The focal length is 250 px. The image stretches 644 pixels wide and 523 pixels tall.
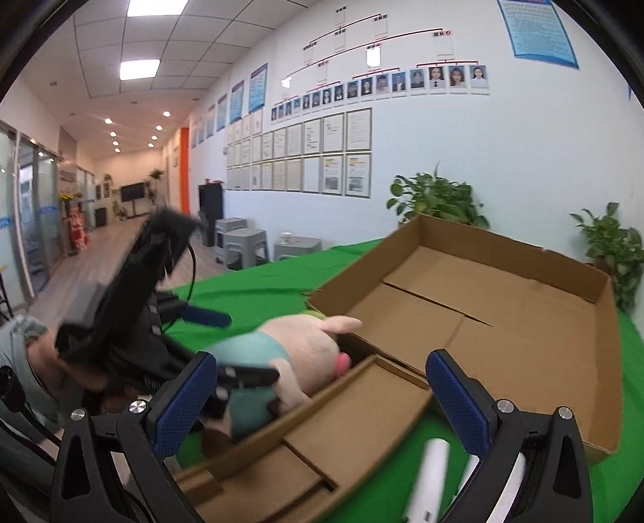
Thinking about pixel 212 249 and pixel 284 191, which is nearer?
pixel 284 191

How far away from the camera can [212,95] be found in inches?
144.39

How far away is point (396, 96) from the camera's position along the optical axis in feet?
4.495

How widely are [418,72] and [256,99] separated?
2.174 meters

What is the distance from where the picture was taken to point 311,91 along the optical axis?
6.335 ft

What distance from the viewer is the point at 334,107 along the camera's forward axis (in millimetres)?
1790

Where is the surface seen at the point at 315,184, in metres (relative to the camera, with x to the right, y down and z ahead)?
(-0.054, -0.679, 2.135)

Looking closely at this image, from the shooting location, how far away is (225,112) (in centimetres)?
331.4

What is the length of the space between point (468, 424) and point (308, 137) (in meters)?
2.359

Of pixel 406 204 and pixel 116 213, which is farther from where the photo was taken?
pixel 116 213

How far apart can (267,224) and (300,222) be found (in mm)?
633

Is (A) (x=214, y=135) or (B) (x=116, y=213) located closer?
(A) (x=214, y=135)

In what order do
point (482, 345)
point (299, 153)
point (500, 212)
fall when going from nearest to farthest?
point (482, 345)
point (500, 212)
point (299, 153)

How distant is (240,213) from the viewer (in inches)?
132.24

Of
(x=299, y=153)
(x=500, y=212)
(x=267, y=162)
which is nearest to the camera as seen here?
(x=500, y=212)

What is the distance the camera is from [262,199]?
9.344ft

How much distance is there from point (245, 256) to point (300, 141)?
3.950 feet

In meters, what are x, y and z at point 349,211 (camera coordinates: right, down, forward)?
(0.209, -0.388, 1.903)

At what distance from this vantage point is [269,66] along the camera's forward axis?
7.575ft

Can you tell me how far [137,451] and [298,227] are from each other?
2.406 meters

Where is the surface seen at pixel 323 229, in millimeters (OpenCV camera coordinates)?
(13, -275, 2158)

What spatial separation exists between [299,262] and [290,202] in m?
1.751

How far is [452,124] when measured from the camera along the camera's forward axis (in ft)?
3.791
